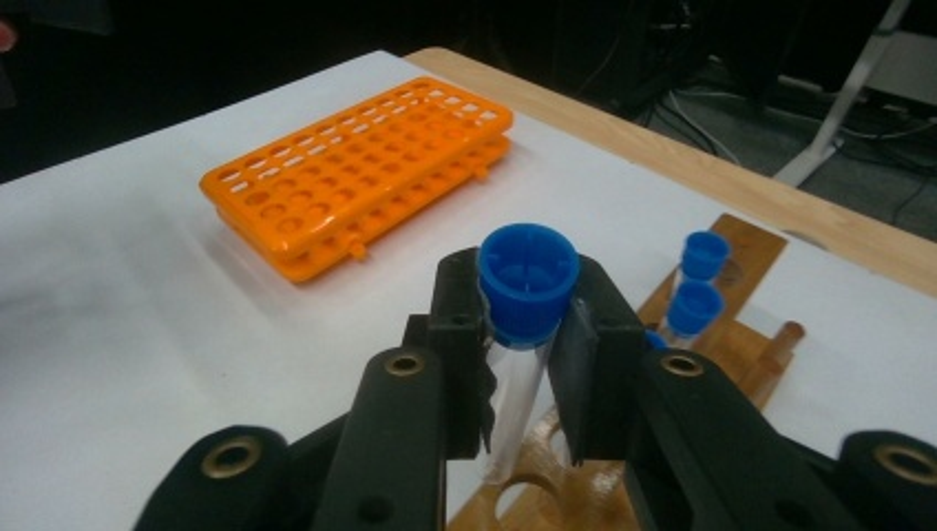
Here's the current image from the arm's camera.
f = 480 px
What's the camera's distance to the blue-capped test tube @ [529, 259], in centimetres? I'd estimate 9.4 centimetres.
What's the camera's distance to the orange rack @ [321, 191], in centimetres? I'd estimate 35.2 centimetres.
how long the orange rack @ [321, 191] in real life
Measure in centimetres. It comes to about 24.1 centimetres.
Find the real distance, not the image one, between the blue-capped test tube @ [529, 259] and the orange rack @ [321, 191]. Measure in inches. They're about 11.4 inches apart.
